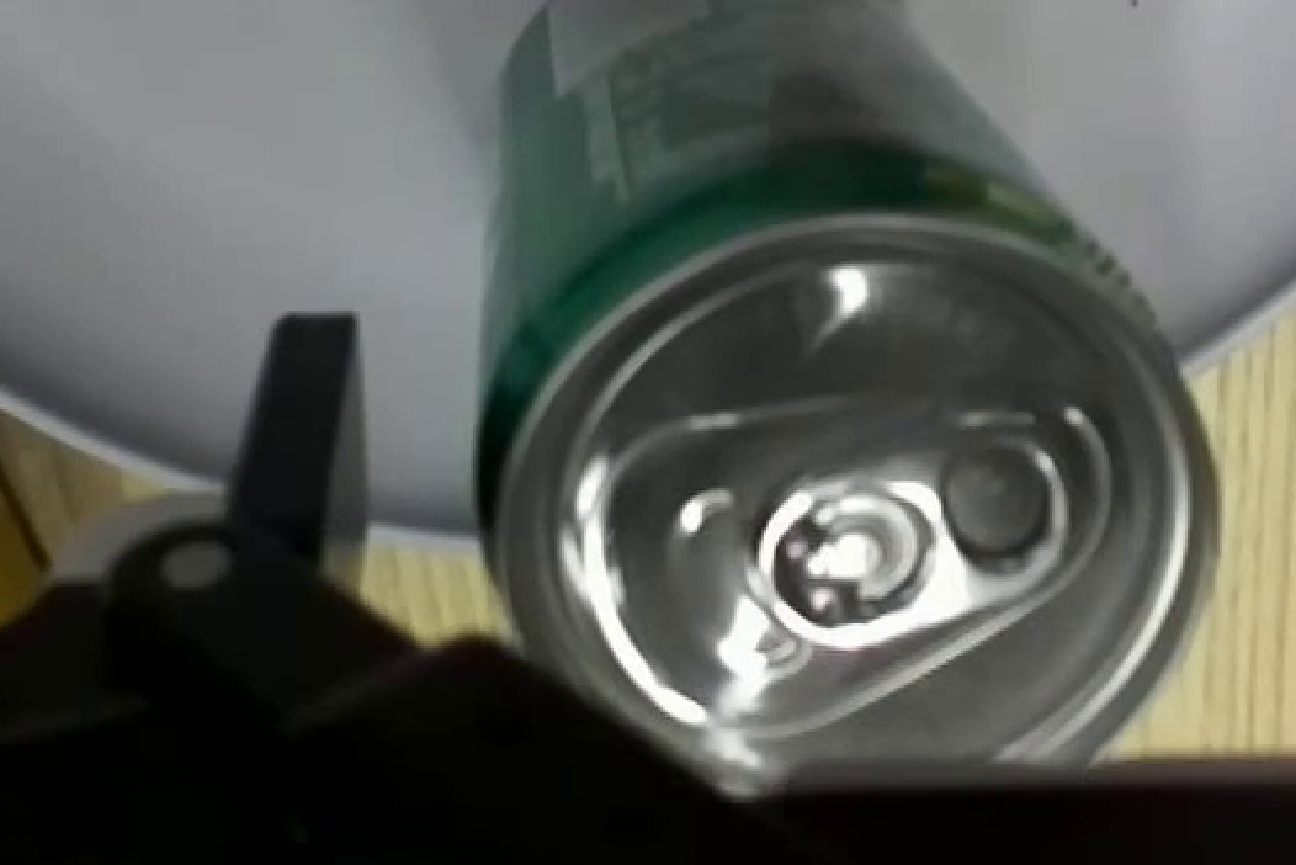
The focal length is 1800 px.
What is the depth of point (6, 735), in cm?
10.3
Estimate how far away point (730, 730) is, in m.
0.141
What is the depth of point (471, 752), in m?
0.088
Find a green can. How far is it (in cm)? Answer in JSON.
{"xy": [848, 471], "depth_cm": 13.3}
